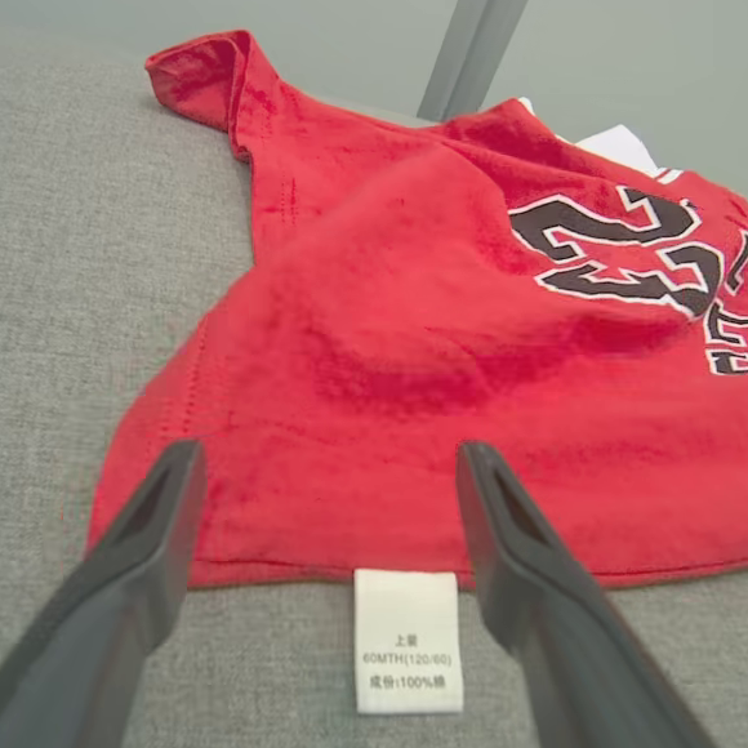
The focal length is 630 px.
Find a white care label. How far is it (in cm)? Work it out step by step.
Location: (405, 641)
Edge pixels: (406, 573), (409, 714)
Span in the image = √((409 - 406)² + (714 - 573)²) = 141 px
True span ≈ 3.1 cm
Depth = focal length × true span / span in the image = 630 × 3.1 / 141 = 13.9 cm
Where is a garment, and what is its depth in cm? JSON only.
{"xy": [519, 344], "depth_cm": 20.4}
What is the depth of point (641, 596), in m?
0.173
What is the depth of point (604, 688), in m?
0.064
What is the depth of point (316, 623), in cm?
14.5
